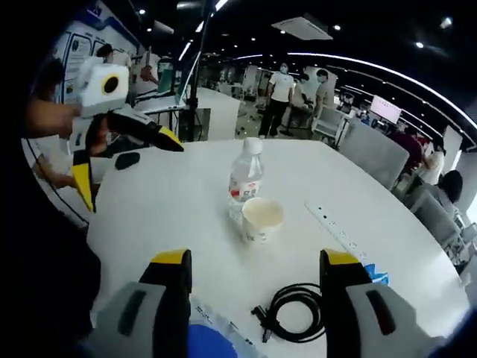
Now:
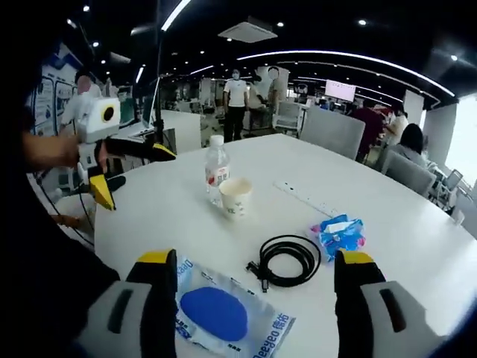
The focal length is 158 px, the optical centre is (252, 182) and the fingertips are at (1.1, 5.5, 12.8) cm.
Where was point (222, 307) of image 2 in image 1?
[214, 351]
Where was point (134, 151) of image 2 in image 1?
[138, 132]
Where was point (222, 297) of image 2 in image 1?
[216, 339]
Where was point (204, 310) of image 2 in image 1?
[194, 350]
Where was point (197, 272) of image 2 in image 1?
[193, 306]
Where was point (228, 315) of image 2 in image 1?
out of view
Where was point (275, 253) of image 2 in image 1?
[288, 300]
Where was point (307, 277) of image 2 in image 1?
[315, 334]
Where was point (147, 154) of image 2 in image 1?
[153, 138]
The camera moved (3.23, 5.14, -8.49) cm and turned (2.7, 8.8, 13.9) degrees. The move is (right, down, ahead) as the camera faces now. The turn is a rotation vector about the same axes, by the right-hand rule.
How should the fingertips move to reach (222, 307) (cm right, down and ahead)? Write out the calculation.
In image 1: (214, 351)
Lens distortion: too large to triangulate
Estimated depth ≈ 18.5 cm
Right of the camera ≈ -4.7 cm
Down from the camera ≈ 19.5 cm
From the fingertips = (right, down, depth) - fingertips = (-4.7, 19.5, 18.5) - (1.1, 5.5, 12.8) = (-5.8, 14.0, 5.7) cm
If I closed now, would that point be between the fingertips? no
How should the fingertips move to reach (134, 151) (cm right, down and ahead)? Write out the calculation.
In image 1: (138, 132)
Lens distortion: too large to triangulate
Estimated depth ≈ 21.2 cm
Right of the camera ≈ -20.3 cm
Down from the camera ≈ -5.3 cm
From the fingertips = (right, down, depth) - fingertips = (-20.3, -5.3, 21.2) - (1.1, 5.5, 12.8) = (-21.4, -10.8, 8.4) cm
If I closed now, would that point be between the fingertips? no
